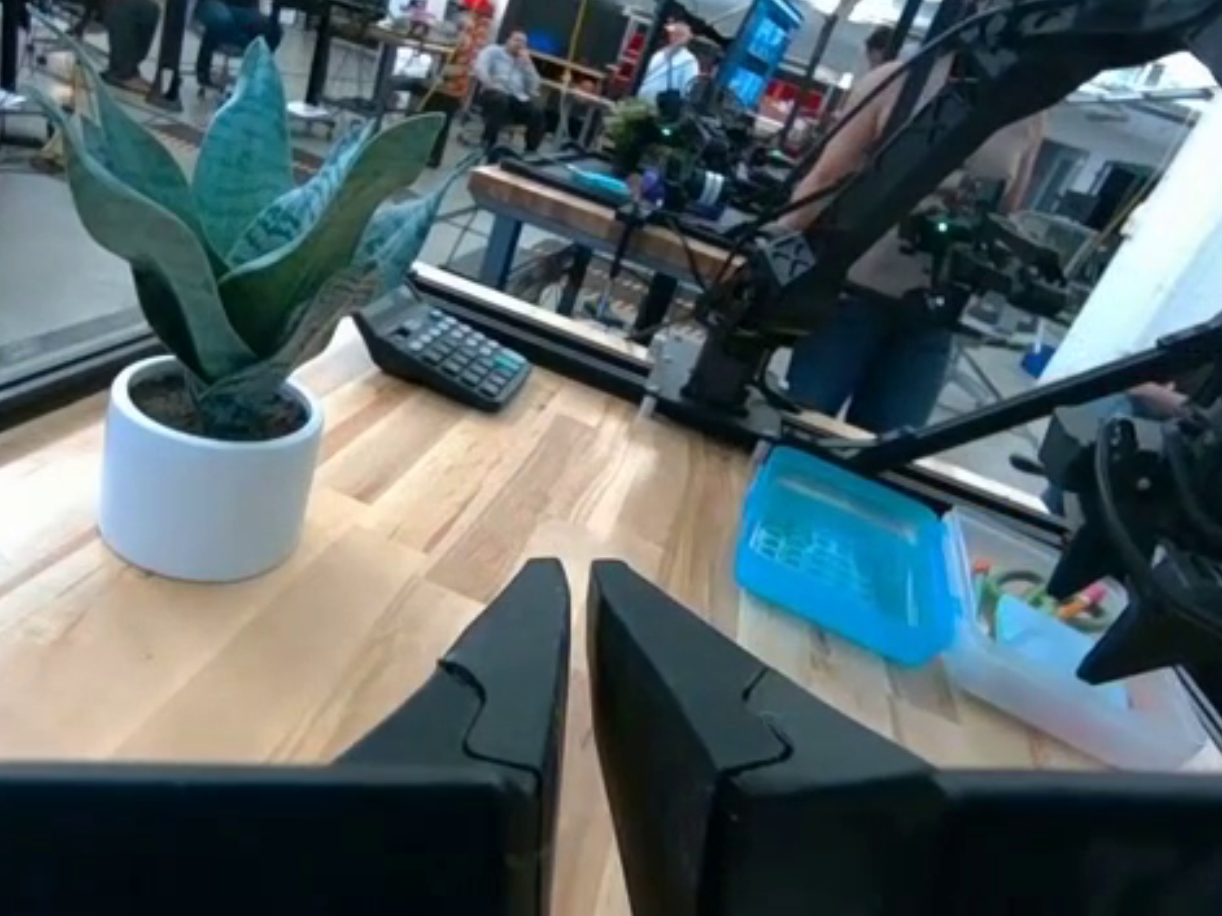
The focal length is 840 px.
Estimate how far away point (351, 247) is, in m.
0.332
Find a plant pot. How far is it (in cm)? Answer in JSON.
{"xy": [201, 496], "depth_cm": 37.3}
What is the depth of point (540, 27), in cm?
423.1
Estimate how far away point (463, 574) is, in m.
0.466
